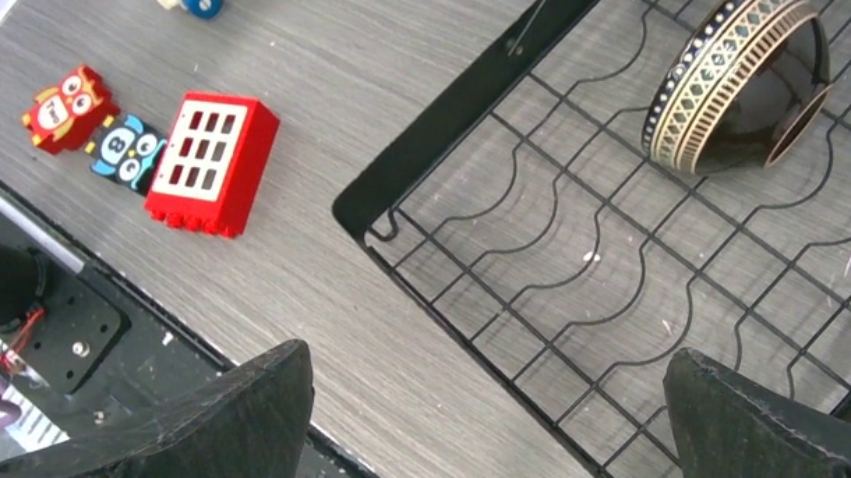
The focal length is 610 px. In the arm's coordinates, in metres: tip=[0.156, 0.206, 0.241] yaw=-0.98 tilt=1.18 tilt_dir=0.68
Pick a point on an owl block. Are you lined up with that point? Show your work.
Owl block: at (126, 147)
Where the gripper would land if lowered vertically: (572, 426)
Offset right in the image ≈ -0.334 m
Offset up in the image ≈ 0.216 m
Image right, in the arm's axes = (cos(yaw), sin(yaw)) = (cos(-0.98), sin(-0.98)) = (0.557, -0.830)
Image up, in the arm's axes = (-sin(yaw), cos(yaw)) = (0.830, 0.557)
Move = offset right × image right + offset up × image up = -0.334 × (0.557, -0.830) + 0.216 × (0.830, 0.557) = (-0.007, 0.398) m
Goal = tip + move = (0.156, 0.206) + (-0.007, 0.398) = (0.149, 0.604) m
Length of the move = √((-0.007)² + 0.398²) = 0.398 m
Lined up (within 0.02 m)? 0.398 ≥ 0.02, so no
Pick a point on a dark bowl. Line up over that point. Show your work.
Dark bowl: at (742, 92)
Where the gripper would land if lowered vertically: (572, 426)
Offset right in the image ≈ 0.097 m
Offset up in the image ≈ 0.148 m
Image right, in the arm's axes = (cos(yaw), sin(yaw)) = (cos(-0.98), sin(-0.98)) = (0.557, -0.830)
Image up, in the arm's axes = (-sin(yaw), cos(yaw)) = (0.830, 0.557)
Move = offset right × image right + offset up × image up = 0.097 × (0.557, -0.830) + 0.148 × (0.830, 0.557) = (0.177, 0.002) m
Goal = tip + move = (0.156, 0.206) + (0.177, 0.002) = (0.333, 0.208) m
Length of the move = √(0.177² + 0.002²) = 0.177 m
Lined up already (within 0.02 m)? 0.177 ≥ 0.02, so no
